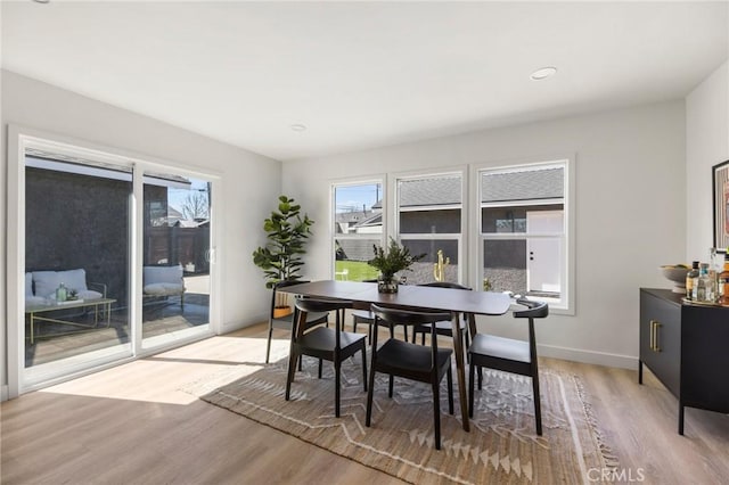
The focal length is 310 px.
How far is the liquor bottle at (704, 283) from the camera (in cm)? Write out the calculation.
Endpoints: (704, 263), (702, 303)
True size ≈ 25.7 cm
Size in pixels = √((704 − 702)² + (303 − 263)²) = 40 px
Distance = focal length × true size / size in pixels = 310 × 25.7 / 40 = 199.2 cm
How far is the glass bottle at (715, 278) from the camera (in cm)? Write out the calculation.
Endpoints: (717, 250), (713, 302)
True size ≈ 33.1 cm
Size in pixels = √((717 − 713)² + (302 − 250)²) = 52 px
Distance = focal length × true size / size in pixels = 310 × 33.1 / 52 = 197.3 cm
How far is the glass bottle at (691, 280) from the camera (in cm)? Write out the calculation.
Endpoints: (696, 260), (686, 298)
True size ≈ 26.7 cm
Size in pixels = √((696 − 686)² + (298 − 260)²) = 39 px
Distance = focal length × true size / size in pixels = 310 × 26.7 / 39 = 212.2 cm
